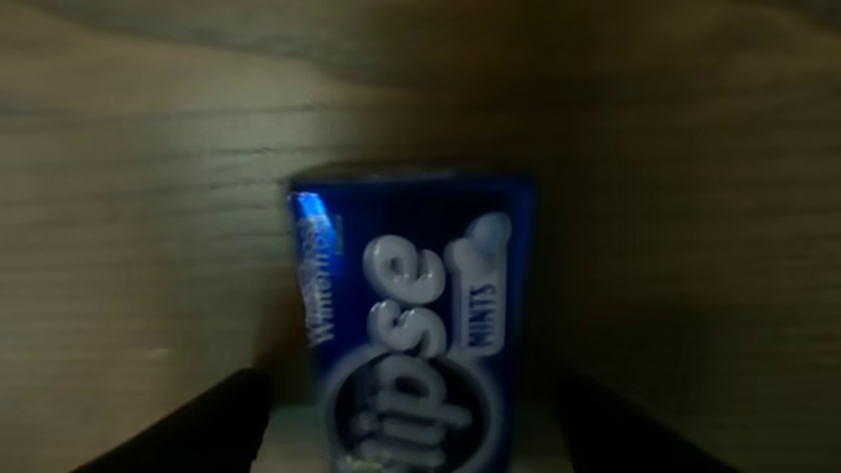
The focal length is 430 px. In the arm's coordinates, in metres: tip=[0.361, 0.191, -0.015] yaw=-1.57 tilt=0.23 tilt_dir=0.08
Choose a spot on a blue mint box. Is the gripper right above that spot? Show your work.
Blue mint box: pixel (414, 327)
Going straight down, the gripper lands at: (419, 372)
Error right in the image ≈ -0.001 m
Error up in the image ≈ 0.025 m
Image right, in the arm's axes = (cos(yaw), sin(yaw)) = (cos(-1.57), sin(-1.57)) = (0.001, -1.000)
Image up, in the arm's axes = (-sin(yaw), cos(yaw)) = (1.000, 0.001)
Move = error right * image right + error up * image up = -0.001 * (0.001, -1.000) + 0.025 * (1.000, 0.001) = (0.025, 0.001) m
Goal = tip + move = (0.361, 0.191) + (0.025, 0.001) = (0.386, 0.192) m
Length of the move = sqrt(0.025^2 + 0.001^2) = 0.025 m
Lined up (within 0.02 m)? 0.025 >= 0.02, so no
